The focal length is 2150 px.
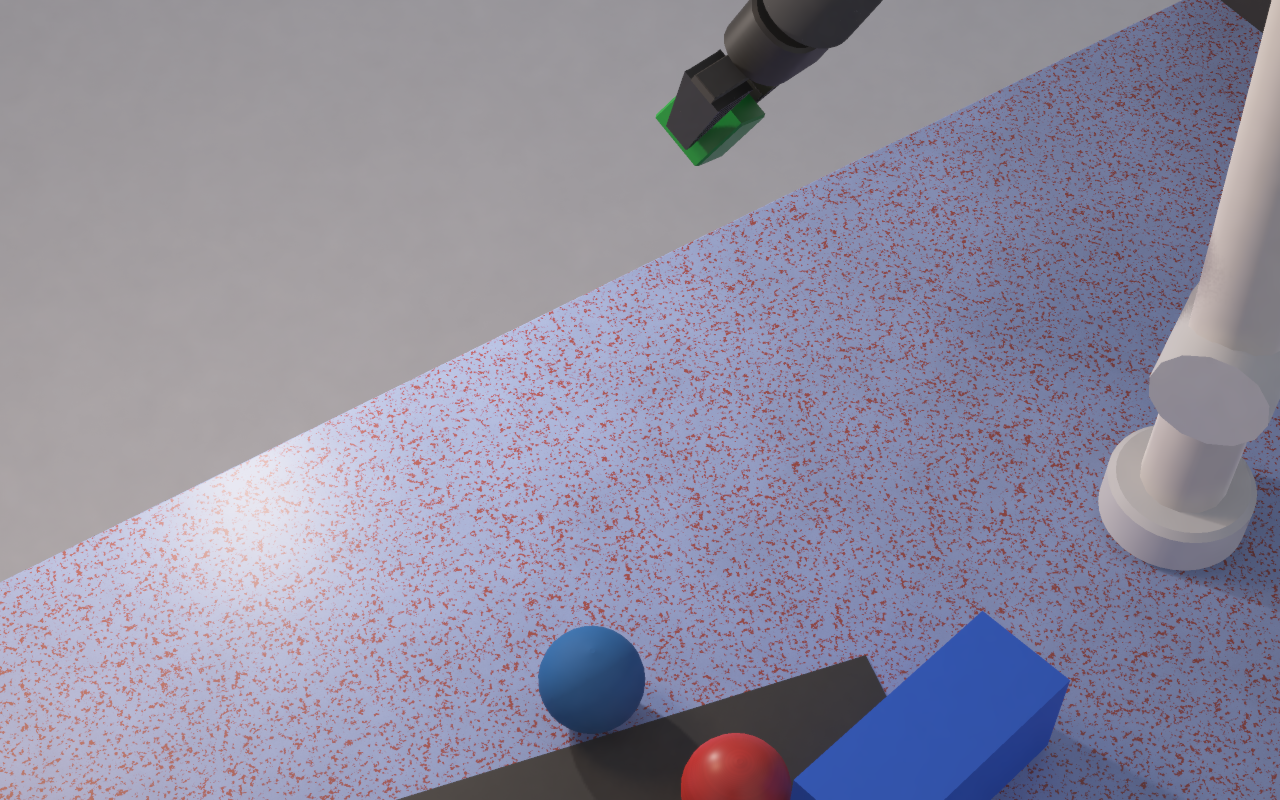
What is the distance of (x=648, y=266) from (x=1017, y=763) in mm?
413

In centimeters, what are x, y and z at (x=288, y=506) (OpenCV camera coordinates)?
(-20.3, 6.1, 124.2)

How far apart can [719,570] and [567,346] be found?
0.188 metres

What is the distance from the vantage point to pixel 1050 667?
1.110m

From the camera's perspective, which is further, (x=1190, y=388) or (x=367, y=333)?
(x=367, y=333)

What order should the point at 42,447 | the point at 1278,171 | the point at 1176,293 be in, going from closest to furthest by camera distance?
the point at 1278,171
the point at 1176,293
the point at 42,447

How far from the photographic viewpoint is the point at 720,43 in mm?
2414

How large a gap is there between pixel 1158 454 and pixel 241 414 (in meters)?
1.091

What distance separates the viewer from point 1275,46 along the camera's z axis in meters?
0.973

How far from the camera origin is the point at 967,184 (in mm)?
1424

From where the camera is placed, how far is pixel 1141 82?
1.492m

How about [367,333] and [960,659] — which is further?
[367,333]

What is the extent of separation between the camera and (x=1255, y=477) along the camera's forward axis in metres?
1.277

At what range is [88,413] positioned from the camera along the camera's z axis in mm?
2055

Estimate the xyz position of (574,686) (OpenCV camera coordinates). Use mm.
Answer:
(-34, 148, 1113)

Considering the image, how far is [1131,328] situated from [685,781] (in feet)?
1.479

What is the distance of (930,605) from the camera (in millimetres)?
1212
